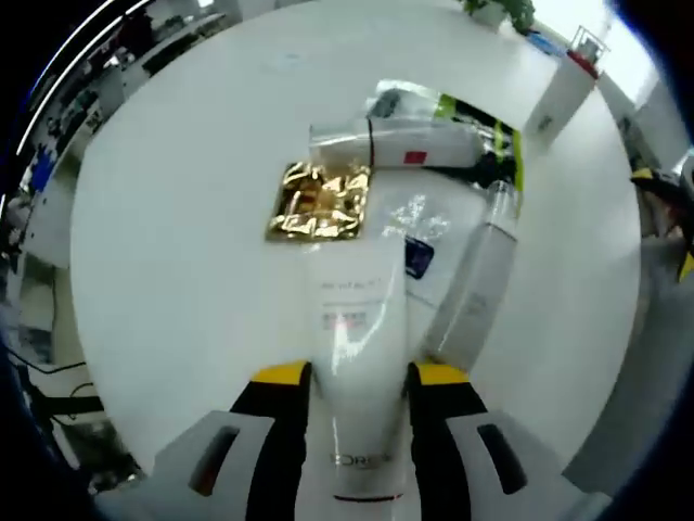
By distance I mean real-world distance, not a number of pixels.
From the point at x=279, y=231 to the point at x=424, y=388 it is 12.5 cm.
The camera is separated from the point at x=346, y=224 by 14.7 cm.
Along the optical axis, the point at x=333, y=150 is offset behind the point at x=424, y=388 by 6.1 cm.
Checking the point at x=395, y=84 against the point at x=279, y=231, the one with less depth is the point at x=279, y=231.
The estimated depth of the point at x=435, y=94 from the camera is 18.8 cm.
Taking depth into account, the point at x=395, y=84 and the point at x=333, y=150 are 14.2 cm apart.
